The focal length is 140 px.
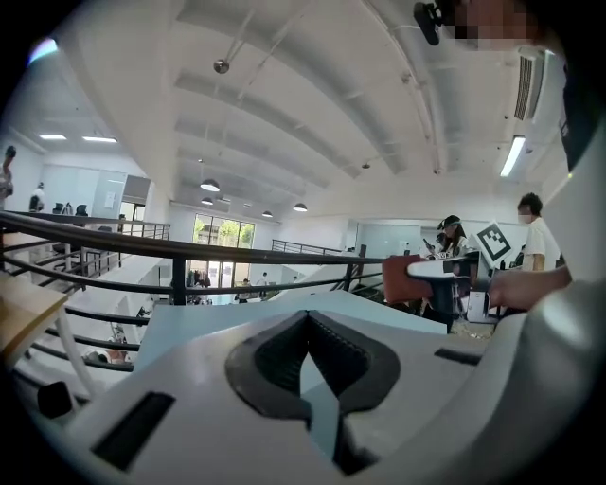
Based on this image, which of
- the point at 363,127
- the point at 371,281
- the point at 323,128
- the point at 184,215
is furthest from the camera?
the point at 184,215

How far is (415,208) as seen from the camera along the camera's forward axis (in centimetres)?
339.3

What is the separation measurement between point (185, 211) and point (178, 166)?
1978mm

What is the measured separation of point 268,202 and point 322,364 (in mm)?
7175

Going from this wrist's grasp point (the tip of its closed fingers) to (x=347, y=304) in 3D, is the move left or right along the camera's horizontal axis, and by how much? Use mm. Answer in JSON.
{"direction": "right", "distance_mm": 275}

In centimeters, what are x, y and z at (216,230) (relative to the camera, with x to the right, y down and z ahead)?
(-389.1, -39.2, 577.6)

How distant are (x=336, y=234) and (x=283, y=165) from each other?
10.194ft

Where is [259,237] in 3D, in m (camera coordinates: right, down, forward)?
(-2.122, -0.106, 6.720)

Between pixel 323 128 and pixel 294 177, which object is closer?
pixel 323 128

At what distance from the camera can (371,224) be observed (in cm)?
561.3

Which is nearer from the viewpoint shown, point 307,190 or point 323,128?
point 323,128

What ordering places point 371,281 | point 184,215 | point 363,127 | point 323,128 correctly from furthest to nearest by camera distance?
1. point 184,215
2. point 371,281
3. point 323,128
4. point 363,127

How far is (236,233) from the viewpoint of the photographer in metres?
6.315

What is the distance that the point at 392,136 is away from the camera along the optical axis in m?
2.558

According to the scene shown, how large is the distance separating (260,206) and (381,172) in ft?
17.511

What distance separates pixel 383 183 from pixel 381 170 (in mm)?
432

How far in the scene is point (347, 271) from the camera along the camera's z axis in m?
1.477

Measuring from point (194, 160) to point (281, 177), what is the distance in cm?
312.9

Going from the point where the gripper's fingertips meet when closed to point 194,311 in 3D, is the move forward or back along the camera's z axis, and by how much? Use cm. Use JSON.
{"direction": "forward", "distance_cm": 36.0}

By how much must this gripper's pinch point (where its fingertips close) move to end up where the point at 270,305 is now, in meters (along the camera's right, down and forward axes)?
(-0.183, 0.292, 0.586)

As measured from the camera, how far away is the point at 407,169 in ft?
11.608

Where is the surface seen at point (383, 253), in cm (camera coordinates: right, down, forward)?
(310.0, 54.7, 517.6)

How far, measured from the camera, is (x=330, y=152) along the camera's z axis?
147.22 inches

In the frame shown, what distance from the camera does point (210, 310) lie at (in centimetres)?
51.4

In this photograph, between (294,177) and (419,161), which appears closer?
(419,161)

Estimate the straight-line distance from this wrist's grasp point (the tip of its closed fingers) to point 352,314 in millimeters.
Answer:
749

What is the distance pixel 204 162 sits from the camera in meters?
3.893
